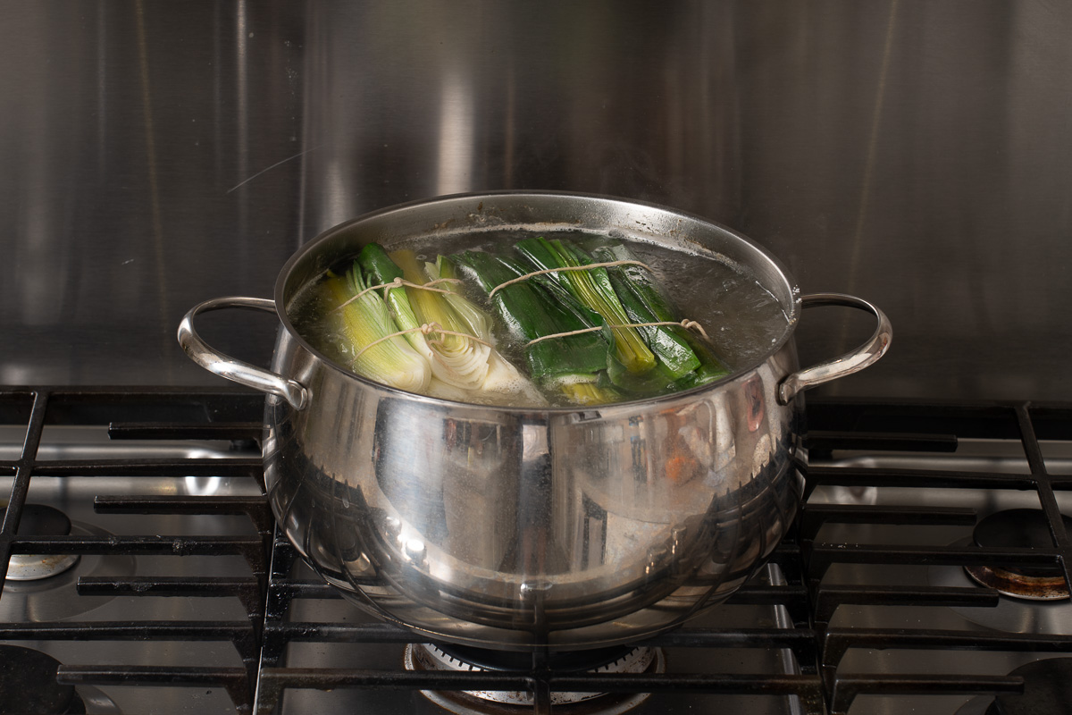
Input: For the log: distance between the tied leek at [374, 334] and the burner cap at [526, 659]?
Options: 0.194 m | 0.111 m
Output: 0.194 m
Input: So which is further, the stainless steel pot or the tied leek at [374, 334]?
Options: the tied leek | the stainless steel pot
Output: the tied leek
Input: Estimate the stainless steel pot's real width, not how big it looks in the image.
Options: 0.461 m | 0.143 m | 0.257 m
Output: 0.257 m
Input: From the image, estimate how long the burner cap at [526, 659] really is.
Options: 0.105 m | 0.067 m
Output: 0.105 m
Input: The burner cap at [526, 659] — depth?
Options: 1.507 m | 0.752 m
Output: 0.752 m
